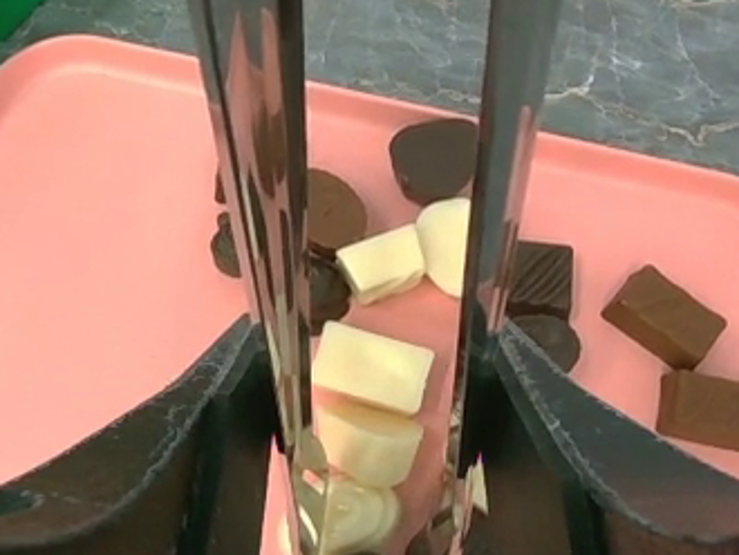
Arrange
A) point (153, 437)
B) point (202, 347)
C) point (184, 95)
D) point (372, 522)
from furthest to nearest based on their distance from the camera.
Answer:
1. point (184, 95)
2. point (202, 347)
3. point (372, 522)
4. point (153, 437)

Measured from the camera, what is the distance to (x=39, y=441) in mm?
287

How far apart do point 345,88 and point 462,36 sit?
5.3 cm

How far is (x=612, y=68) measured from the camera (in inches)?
13.51

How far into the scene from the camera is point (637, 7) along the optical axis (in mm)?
354

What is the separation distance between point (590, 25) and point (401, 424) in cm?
18.5

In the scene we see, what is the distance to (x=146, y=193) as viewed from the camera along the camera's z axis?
31.9 cm

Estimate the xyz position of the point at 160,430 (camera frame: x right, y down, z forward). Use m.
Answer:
(-0.022, 0.016, 0.093)

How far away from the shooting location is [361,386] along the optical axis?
276 mm

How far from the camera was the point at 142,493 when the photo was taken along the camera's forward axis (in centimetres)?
7.5

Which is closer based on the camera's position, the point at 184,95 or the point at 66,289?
the point at 66,289

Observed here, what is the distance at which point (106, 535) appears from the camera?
0.064 metres

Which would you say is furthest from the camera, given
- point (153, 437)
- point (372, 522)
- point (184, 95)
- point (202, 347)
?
point (184, 95)

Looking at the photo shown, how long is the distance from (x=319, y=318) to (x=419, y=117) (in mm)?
86

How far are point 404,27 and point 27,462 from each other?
0.212 m

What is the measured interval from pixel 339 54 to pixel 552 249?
119mm

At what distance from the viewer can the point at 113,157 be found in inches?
12.72

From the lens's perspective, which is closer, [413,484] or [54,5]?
[413,484]

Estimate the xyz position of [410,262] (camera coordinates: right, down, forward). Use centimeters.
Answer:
(1.4, -0.5, 28.5)

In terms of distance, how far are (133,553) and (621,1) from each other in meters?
0.340

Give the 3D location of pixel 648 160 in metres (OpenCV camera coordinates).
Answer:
(0.101, -0.043, 0.313)

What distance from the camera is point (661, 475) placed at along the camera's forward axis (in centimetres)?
8.2

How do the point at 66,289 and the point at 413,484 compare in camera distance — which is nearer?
the point at 413,484
